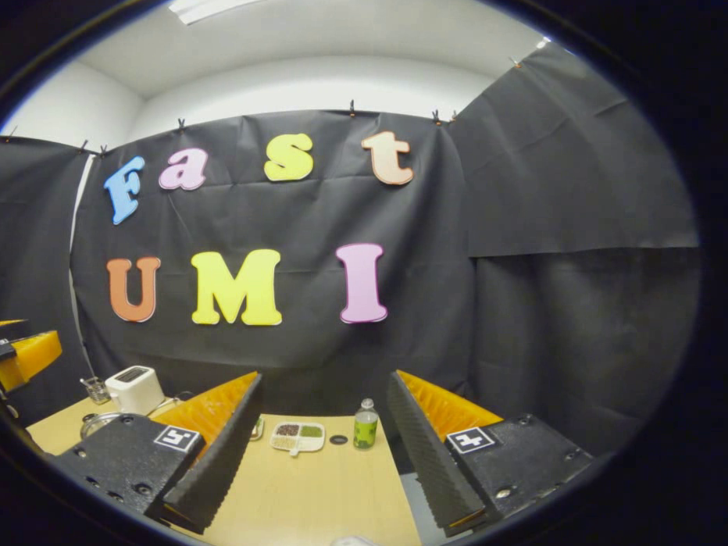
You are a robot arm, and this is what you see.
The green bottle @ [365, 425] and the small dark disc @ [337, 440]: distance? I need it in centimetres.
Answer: 17.0 cm
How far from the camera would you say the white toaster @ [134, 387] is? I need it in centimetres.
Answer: 46.6 cm
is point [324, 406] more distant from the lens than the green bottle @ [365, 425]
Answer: Yep
